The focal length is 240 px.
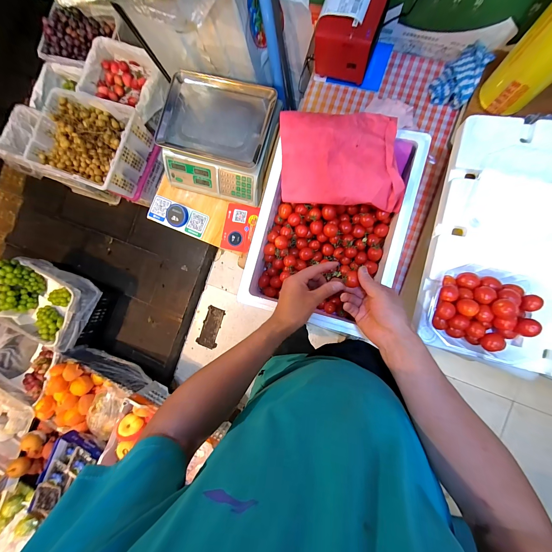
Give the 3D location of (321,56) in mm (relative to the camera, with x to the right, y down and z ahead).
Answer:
(110, -529, 588)

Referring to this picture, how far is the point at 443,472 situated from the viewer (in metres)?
0.312

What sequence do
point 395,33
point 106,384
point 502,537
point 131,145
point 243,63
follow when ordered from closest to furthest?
point 502,537 → point 395,33 → point 243,63 → point 131,145 → point 106,384

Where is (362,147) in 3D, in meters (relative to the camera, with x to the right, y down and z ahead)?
(0.169, -0.251, 0.477)

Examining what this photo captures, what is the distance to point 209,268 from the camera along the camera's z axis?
5.141 feet

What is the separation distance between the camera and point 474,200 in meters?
0.423

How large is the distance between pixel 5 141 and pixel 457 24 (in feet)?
6.680

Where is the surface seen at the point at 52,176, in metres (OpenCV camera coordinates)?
(-1.280, -0.571, 1.398)

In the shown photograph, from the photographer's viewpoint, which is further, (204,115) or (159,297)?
(159,297)

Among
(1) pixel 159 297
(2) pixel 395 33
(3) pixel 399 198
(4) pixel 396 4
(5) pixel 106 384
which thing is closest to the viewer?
(3) pixel 399 198

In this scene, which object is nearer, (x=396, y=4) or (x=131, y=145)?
(x=396, y=4)

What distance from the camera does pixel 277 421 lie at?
294 mm

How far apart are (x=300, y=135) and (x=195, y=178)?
46.1 cm

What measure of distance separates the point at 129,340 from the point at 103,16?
73.39 inches

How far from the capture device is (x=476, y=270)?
16.29 inches

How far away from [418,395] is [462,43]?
0.781m

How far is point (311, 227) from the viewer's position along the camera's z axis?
53.3cm

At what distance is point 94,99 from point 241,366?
1371 millimetres

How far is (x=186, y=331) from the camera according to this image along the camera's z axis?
5.179ft

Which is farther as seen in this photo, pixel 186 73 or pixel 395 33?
pixel 186 73

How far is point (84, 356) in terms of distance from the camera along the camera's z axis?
1409mm

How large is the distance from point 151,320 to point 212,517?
1550 millimetres

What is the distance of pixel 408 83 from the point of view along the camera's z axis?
61.2 centimetres
